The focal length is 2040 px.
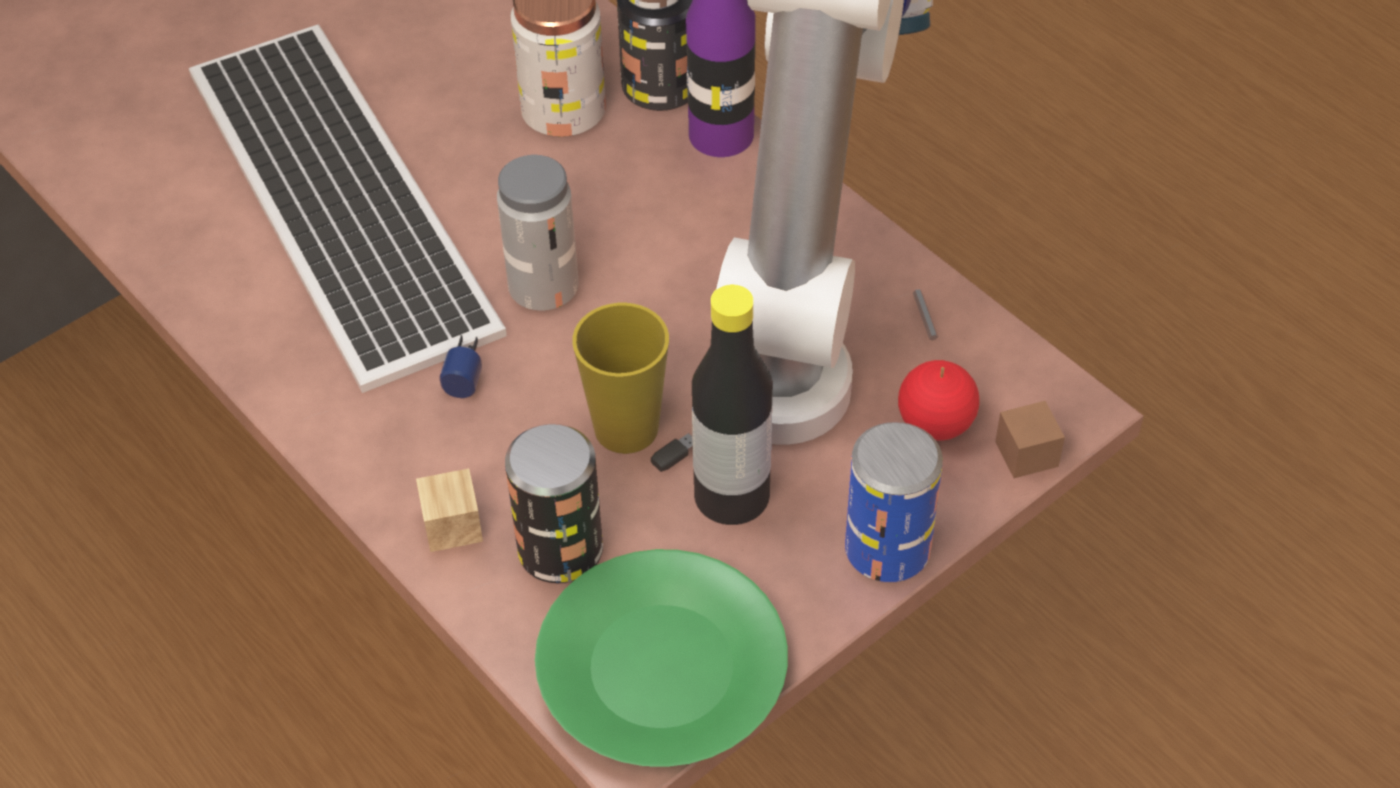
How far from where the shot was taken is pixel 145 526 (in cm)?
249.8

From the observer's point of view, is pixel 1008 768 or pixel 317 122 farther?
pixel 1008 768

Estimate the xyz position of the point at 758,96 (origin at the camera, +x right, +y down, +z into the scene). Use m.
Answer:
(0.085, -0.434, 2.967)

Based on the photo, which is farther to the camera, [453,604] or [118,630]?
[118,630]

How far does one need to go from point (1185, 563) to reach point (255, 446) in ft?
3.808

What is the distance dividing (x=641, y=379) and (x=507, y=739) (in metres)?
0.876

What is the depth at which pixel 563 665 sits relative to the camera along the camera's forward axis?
4.906 feet

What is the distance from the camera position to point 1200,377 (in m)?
2.627

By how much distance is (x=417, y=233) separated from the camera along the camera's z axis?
1.764 m

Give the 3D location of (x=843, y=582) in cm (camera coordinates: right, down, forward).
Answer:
(10.9, 14.4, 155.3)

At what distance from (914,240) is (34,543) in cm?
126.5

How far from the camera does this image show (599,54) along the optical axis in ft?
5.948

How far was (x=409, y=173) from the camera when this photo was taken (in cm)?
181.6

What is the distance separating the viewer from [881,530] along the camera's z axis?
1.497 metres

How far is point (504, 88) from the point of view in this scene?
190.3 cm

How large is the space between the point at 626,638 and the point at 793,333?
262 mm

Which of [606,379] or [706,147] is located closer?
[606,379]
